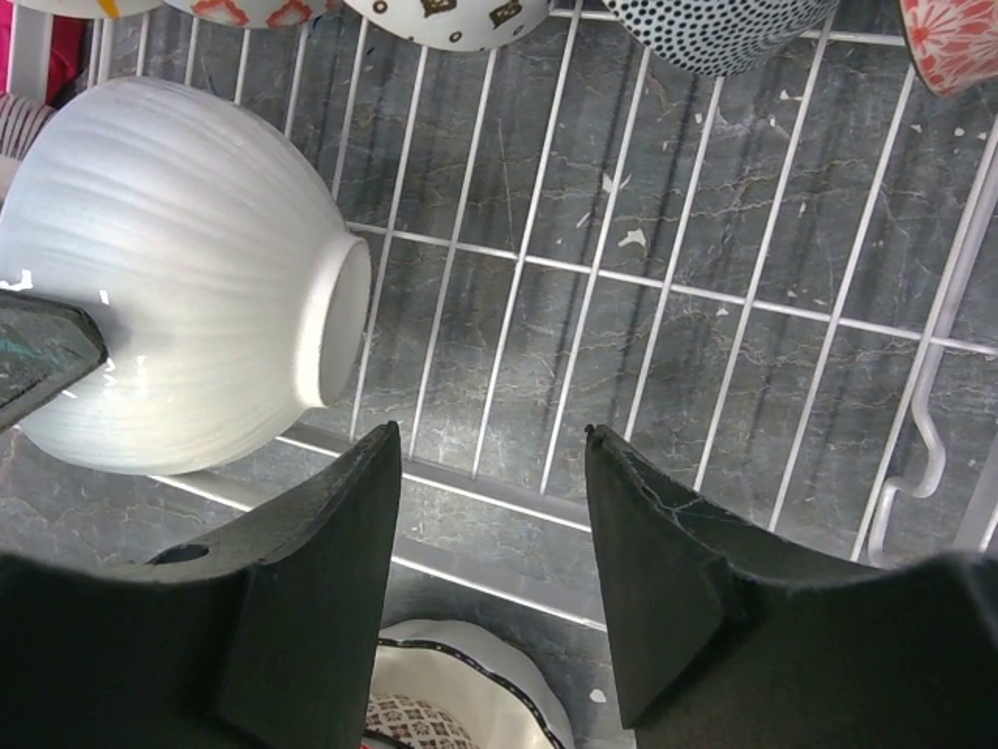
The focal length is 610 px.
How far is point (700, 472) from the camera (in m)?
0.251
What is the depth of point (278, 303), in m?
0.154
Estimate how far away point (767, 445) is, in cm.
24.4
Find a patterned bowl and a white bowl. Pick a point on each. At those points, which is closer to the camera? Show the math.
Patterned bowl: pixel (452, 710), depth ≈ 25.0 cm
White bowl: pixel (172, 281), depth ≈ 13.7 cm
Compare the depths: 13.7 < 25.0
Closer to the camera: white bowl
